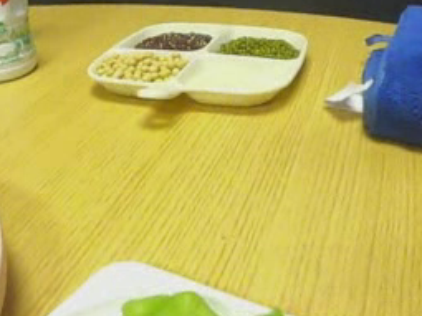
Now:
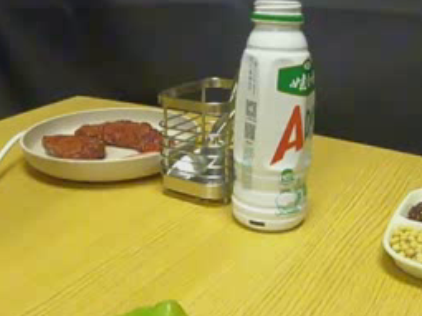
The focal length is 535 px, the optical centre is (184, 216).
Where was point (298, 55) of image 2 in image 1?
out of view
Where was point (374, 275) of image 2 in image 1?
[82, 99]
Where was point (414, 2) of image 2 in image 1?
out of view
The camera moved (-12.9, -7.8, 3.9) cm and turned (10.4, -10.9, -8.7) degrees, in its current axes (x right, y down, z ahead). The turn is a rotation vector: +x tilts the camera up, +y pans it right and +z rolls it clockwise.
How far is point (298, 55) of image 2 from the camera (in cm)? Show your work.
In image 1: out of view, so can't triangulate
Depth by eye ~ 37.1 cm
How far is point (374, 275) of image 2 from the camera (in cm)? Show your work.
In image 1: (82, 99)
Lens distortion: too large to triangulate
Depth by eye ~ 36.4 cm
